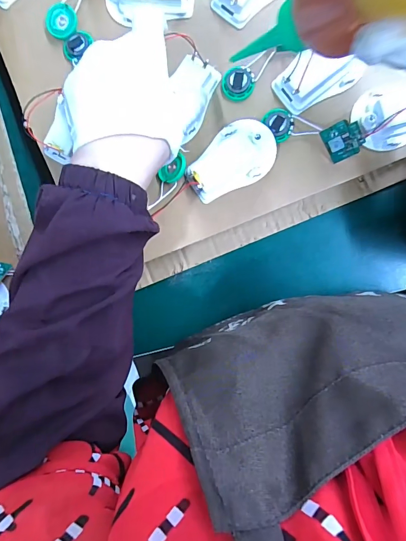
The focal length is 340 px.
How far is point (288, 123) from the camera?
0.974ft

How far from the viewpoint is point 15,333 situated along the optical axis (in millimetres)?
216

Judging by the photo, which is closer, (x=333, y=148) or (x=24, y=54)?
(x=333, y=148)

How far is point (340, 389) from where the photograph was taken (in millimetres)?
169

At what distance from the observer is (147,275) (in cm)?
34.1

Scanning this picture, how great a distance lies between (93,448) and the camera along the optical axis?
0.786 ft

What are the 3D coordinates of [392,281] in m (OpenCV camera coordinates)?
(0.179, 0.011, 0.325)

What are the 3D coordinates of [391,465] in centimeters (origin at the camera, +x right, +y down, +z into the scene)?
(7.9, 8.2, 14.5)

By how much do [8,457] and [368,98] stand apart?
369 mm

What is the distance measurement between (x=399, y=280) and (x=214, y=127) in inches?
8.77

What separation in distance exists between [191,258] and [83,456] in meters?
0.19

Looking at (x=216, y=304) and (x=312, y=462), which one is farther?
(x=216, y=304)

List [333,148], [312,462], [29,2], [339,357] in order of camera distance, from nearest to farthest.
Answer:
1. [312,462]
2. [339,357]
3. [333,148]
4. [29,2]

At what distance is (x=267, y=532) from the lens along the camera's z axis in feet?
0.46

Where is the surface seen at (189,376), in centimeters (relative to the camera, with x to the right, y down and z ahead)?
(-0.8, 6.5, 21.2)

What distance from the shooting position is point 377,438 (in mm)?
144

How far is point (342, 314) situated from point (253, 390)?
0.07m

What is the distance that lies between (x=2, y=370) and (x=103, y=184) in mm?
130

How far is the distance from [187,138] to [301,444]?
0.834 feet

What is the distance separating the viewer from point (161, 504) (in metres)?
0.16

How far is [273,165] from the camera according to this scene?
302mm

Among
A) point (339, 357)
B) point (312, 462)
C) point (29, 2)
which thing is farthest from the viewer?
point (29, 2)

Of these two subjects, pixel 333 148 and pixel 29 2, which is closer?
pixel 333 148
